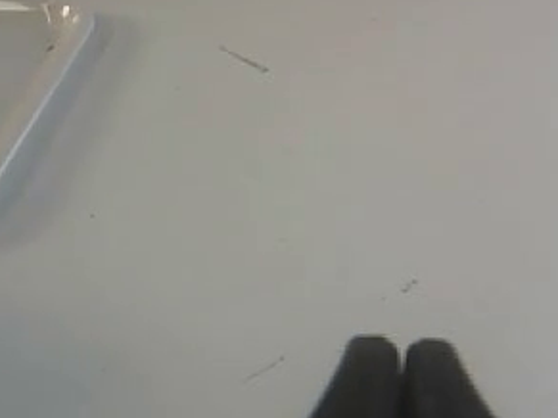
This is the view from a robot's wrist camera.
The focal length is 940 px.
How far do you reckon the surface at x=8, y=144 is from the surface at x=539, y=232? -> About 0.232 meters.
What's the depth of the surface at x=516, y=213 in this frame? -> About 0.365 meters.
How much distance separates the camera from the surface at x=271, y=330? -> About 0.328 meters.
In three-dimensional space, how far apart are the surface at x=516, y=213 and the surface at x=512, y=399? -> About 0.093 meters.
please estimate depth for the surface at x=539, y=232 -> About 0.355 meters.
